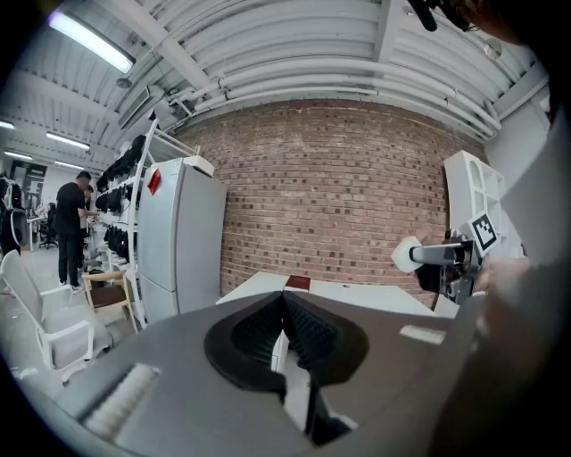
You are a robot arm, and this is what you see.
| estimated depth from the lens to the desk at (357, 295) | 809 millimeters. |
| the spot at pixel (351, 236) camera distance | 1032 millimeters. |
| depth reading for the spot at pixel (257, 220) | 1207 millimeters. |
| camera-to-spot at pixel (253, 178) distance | 1231 millimeters. |
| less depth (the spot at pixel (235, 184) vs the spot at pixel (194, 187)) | The spot at pixel (194, 187). |
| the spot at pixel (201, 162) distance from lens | 816 millimeters. |
